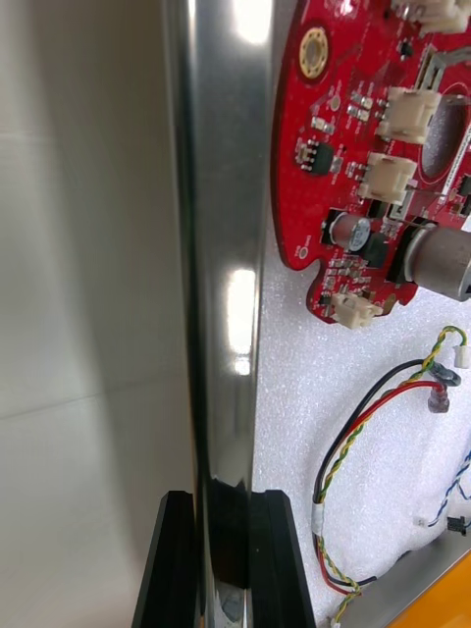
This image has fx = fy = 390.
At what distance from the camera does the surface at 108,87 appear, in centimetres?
About 8.5 cm from the camera.
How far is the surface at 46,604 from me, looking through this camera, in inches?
6.1 in.
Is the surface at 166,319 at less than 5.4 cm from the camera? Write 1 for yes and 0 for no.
0
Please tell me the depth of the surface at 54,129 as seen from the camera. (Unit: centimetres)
About 8.4 cm from the camera.
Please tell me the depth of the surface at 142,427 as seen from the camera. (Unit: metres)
Maybe 0.136 m.
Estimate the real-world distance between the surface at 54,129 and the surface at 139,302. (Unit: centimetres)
It comes to 4.9 cm.
